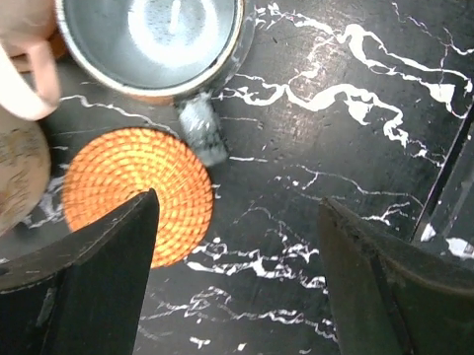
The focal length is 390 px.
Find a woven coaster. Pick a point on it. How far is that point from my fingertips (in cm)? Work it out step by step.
Where the fingertips would meet: pixel (234, 202), depth ~ 14.9 cm
Woven coaster: pixel (129, 161), depth ~ 26.9 cm
Ahead = object depth - fingertip depth = 26.9 - 14.9 = 12.0 cm
Right of the fingertips ~ -7.4 cm
Down from the fingertips ~ -1.4 cm
Total distance = sqrt(ahead**2 + right**2 + down**2) = sqrt(12.0**2 + (-7.4)**2 + (-1.4)**2) = 14.2 cm
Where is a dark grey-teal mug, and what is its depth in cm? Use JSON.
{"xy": [155, 10], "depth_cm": 23.5}
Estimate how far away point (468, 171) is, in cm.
29.4
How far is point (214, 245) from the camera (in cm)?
29.4
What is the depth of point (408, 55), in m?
0.27
